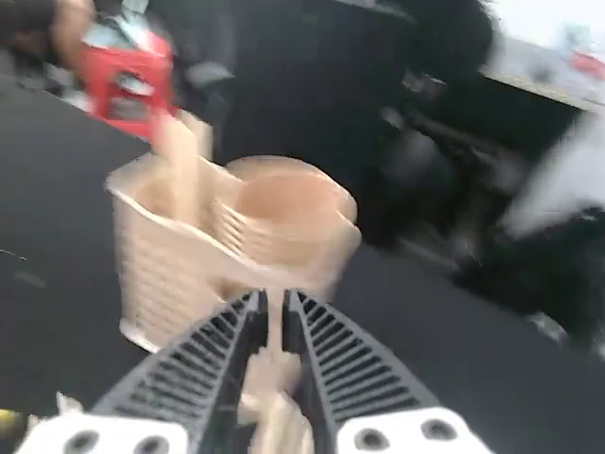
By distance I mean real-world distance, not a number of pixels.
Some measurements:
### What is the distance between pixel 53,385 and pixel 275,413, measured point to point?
166 mm

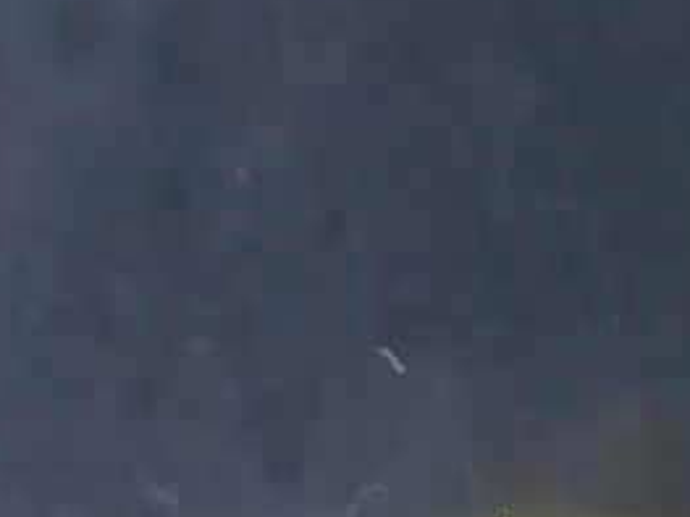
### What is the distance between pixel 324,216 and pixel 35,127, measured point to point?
41 mm

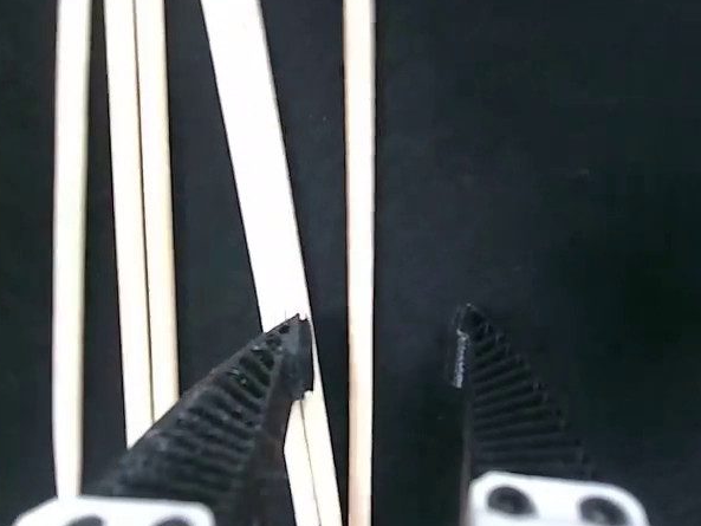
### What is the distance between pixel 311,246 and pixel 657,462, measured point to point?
115 mm

